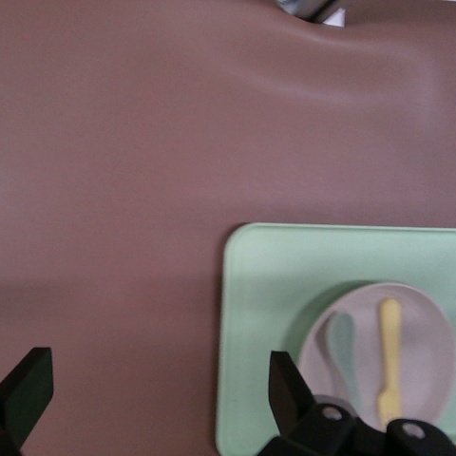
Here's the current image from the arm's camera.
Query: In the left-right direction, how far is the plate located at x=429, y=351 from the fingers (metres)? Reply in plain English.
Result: The side-to-side move that centers the gripper on the plate located at x=429, y=351 is 0.299 metres right.
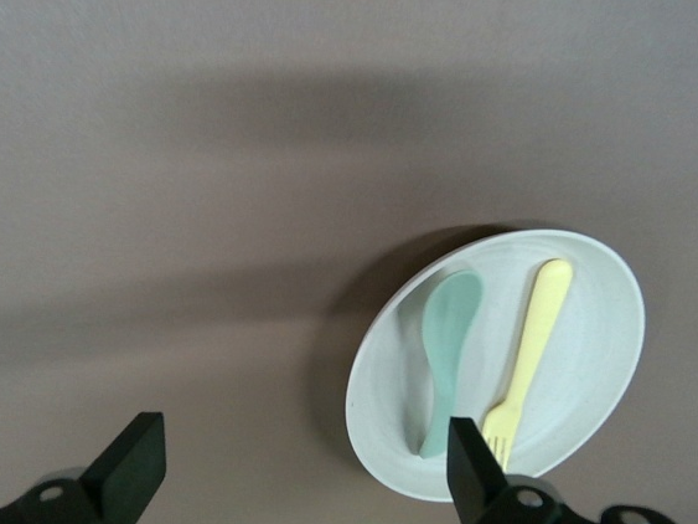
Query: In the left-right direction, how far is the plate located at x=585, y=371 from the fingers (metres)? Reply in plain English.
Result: The side-to-side move that centers the gripper on the plate located at x=585, y=371 is 0.182 metres right.
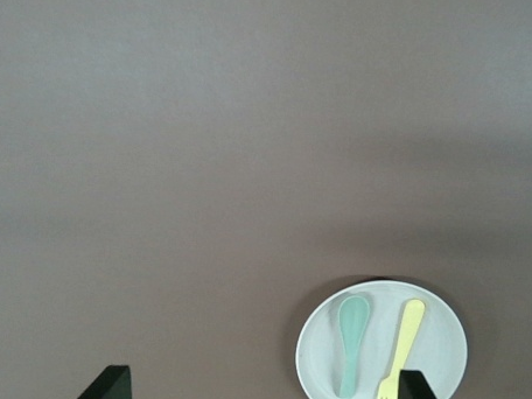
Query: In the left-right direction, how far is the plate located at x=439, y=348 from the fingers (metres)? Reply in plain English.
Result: The side-to-side move that centers the gripper on the plate located at x=439, y=348 is 0.183 metres right.
